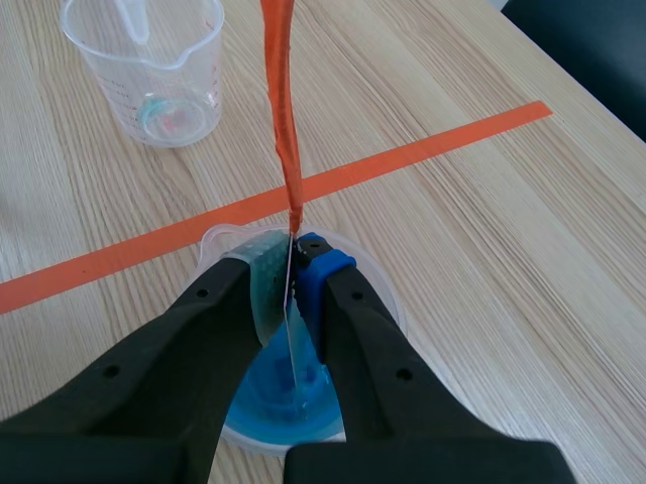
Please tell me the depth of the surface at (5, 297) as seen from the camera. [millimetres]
232 mm or so.
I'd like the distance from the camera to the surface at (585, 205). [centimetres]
Somewhere near 32.4 cm.
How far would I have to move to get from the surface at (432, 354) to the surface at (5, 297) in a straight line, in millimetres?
I get 261 mm.
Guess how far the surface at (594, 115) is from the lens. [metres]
The depth is 0.380 m.
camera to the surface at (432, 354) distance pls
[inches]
Roughly 9.8 in from the viewpoint.
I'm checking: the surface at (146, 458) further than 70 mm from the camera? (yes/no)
no
